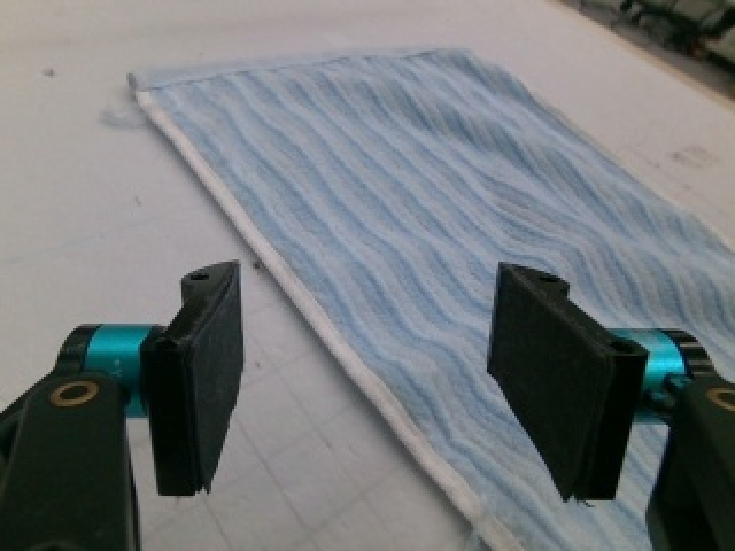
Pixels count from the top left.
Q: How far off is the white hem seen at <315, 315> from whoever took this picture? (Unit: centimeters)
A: 18.7 cm, roughly.
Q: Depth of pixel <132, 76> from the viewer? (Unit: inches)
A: 9.9 in from the camera.
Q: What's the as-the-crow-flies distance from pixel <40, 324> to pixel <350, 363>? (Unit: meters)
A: About 0.103 m apart.
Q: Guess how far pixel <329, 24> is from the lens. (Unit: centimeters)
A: Maybe 36.3 cm.
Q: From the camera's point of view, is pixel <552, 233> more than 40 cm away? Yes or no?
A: no
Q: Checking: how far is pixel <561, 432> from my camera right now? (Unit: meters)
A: I'd say 0.082 m.
